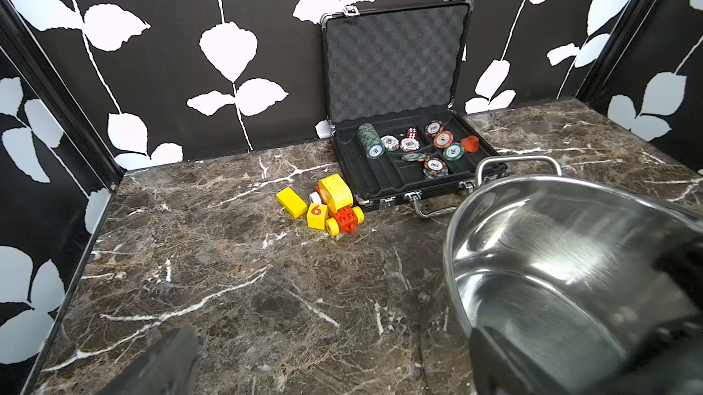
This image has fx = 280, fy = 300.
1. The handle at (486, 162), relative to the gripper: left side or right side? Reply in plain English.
Relative to the gripper, the handle at (486, 162) is on the right.
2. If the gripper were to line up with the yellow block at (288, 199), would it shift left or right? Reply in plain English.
To center on the yellow block at (288, 199), the arm must translate left.
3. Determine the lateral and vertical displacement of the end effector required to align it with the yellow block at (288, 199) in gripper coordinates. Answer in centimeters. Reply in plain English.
The in-plane displacement from the gripper axis to the yellow block at (288, 199) amounts to 7.6 centimeters left and 17.4 centimeters down.
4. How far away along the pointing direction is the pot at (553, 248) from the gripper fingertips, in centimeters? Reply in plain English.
The approach-axis offset between the TCP and the pot is 21.8 centimeters.
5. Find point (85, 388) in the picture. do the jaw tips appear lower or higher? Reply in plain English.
The jaw tips are higher in the picture.
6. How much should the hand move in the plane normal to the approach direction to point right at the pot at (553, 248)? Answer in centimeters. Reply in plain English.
Aligning the claw with the pot at (553, 248) in the gripper frame takes 27.9 centimeters right and 14.6 centimeters down.
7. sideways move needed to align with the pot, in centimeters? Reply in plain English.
Centering the tool tip on the pot calls for a sideways translation of 27.9 centimeters right.
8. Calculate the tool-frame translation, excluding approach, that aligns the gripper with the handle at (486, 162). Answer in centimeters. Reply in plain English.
The alignment correction needed for the handle at (486, 162) in the end effector's frame is 17.8 centimeters right and 4.4 centimeters down.
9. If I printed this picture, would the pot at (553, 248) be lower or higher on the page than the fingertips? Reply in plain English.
The pot at (553, 248) is higher in the picture.
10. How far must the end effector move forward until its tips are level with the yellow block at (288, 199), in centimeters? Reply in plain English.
Only counting the approach direction, the yellow block at (288, 199) is forward of the fingertip plane by 37.8 centimeters.
